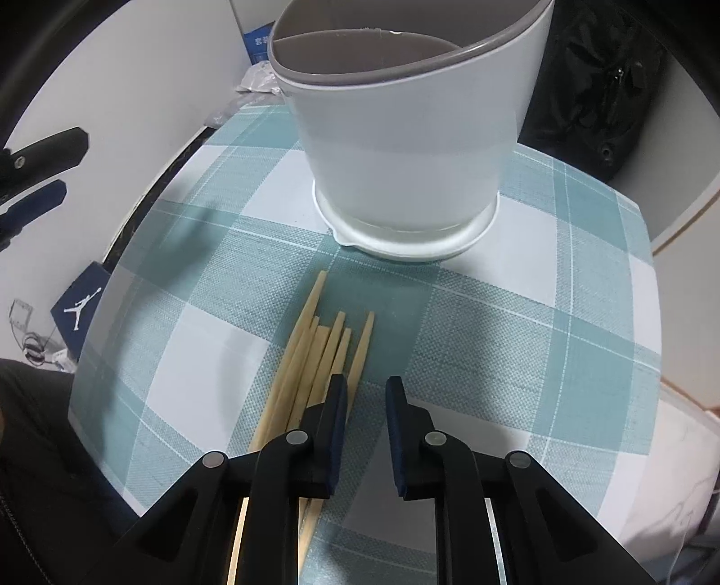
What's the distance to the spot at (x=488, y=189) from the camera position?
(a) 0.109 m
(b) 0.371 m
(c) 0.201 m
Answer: (a) 0.109 m
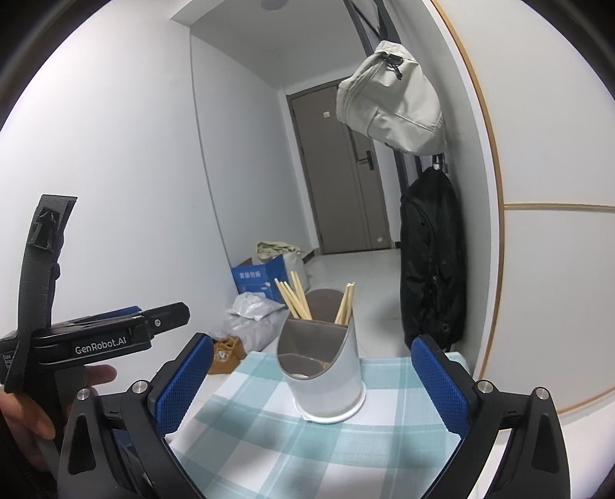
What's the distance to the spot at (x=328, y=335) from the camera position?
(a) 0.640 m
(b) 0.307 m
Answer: (b) 0.307 m
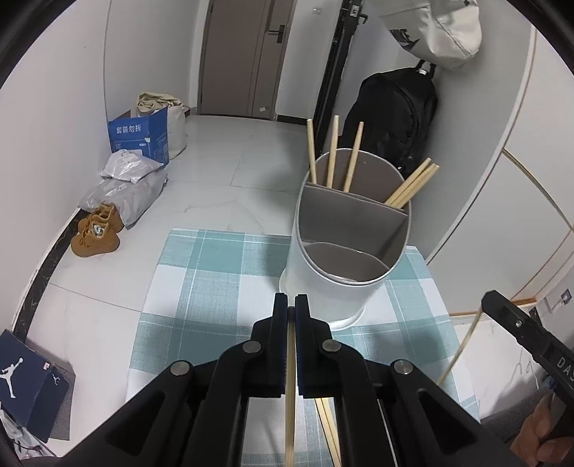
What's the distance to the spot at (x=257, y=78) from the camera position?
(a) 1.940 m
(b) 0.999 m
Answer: (a) 1.940 m
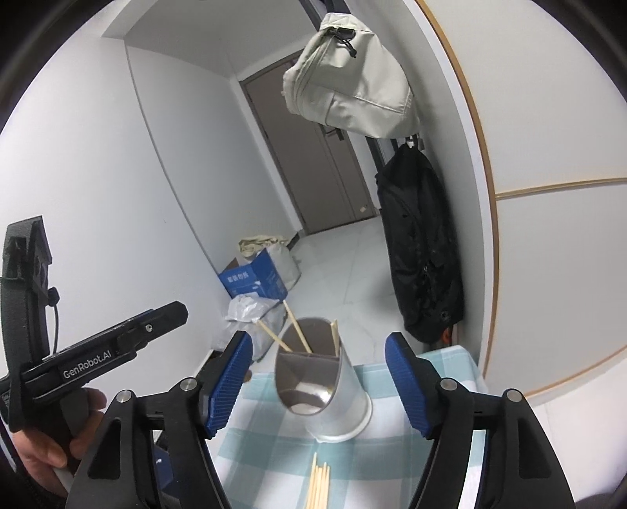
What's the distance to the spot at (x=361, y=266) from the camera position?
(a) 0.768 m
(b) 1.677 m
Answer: (b) 1.677 m
